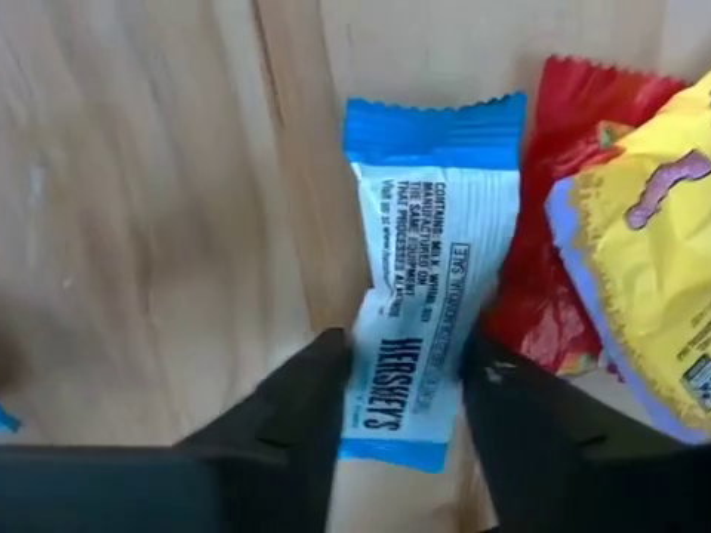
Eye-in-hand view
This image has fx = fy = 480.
If the hand keeps moving straight where it points, how far until the fingertips are level with the red packet @ (600, 101)?
=> about 1.1 centimetres
Which way should the end effector shift to line up with the red packet @ (600, 101), left or right?
=> right
In a straight line, how far is the yellow packet @ (692, 231) from the fingertips?
=> about 6.8 centimetres
up or down, end-effector frame, gripper line to the red packet @ (600, 101), how far
=> 5.5 centimetres up
